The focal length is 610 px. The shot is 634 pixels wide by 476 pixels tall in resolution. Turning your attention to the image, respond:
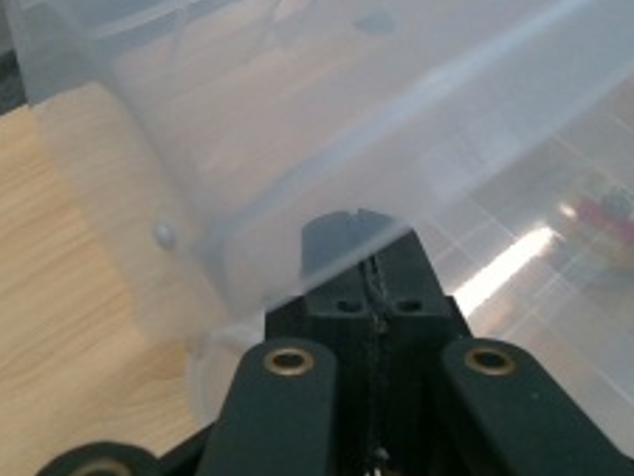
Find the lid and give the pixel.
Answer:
(370, 46)

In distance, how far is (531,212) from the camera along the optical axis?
39.3 centimetres

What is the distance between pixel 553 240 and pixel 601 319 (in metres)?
0.055

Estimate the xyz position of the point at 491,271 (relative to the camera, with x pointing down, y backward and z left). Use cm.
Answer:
(2.0, -36.8, -10.3)

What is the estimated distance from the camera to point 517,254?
0.376m

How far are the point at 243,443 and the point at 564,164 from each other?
0.401 m

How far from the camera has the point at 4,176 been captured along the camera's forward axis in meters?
0.398

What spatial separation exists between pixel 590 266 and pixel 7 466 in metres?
0.344

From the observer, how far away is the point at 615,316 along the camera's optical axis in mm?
362

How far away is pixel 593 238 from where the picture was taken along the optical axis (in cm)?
38.9

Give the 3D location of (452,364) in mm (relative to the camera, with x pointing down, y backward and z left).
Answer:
(15, -74, -16)

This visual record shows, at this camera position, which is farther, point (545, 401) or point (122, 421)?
point (122, 421)

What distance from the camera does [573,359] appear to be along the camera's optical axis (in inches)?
13.60

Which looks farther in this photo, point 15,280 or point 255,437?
point 15,280

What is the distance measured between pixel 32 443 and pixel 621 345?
1.062ft

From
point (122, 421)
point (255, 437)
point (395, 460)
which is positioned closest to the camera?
point (255, 437)

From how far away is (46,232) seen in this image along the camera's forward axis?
37.6 centimetres

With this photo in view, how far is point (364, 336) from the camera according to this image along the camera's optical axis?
0.084 m
